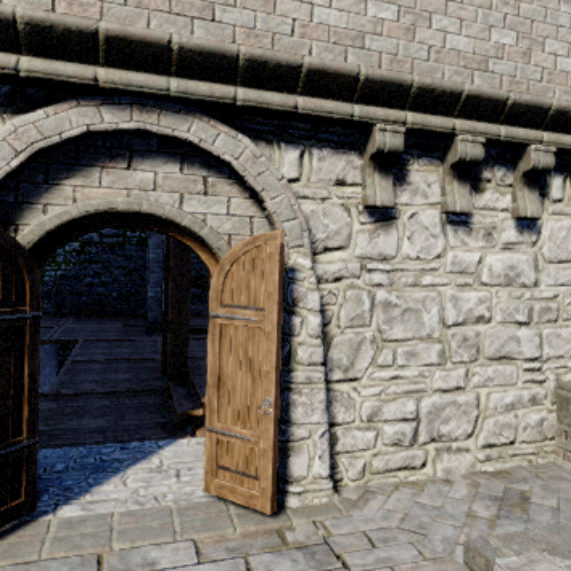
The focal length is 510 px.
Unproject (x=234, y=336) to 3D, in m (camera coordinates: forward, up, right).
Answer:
(5.10, -0.50, -0.49)

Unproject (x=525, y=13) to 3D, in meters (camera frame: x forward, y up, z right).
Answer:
(5.58, 3.07, 2.71)

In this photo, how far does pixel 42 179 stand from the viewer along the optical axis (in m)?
4.77

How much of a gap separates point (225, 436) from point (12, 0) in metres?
4.22

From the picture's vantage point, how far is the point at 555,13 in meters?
5.70

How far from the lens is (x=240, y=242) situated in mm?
5310

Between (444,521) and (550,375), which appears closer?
(444,521)

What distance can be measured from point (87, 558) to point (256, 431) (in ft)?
5.55

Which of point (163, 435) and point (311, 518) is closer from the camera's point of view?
point (311, 518)

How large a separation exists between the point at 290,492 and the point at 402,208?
10.7 ft

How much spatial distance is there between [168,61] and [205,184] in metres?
1.16

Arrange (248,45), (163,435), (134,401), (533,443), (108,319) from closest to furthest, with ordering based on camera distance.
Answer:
(248,45), (533,443), (163,435), (134,401), (108,319)

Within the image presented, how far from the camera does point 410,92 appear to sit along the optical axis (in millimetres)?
5258

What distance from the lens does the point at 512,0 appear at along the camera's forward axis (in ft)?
18.1

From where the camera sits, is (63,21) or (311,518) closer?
(63,21)

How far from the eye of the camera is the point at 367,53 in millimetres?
5083

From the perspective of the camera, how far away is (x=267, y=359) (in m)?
4.83

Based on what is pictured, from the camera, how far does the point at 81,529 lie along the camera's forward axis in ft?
15.5

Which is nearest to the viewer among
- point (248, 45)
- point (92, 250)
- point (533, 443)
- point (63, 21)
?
point (63, 21)

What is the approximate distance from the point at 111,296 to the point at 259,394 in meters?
18.1

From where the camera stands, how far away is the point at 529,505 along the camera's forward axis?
5.31 metres

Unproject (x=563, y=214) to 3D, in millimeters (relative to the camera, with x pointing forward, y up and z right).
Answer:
(6351, 906, 3551)

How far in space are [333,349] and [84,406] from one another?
5.08 meters
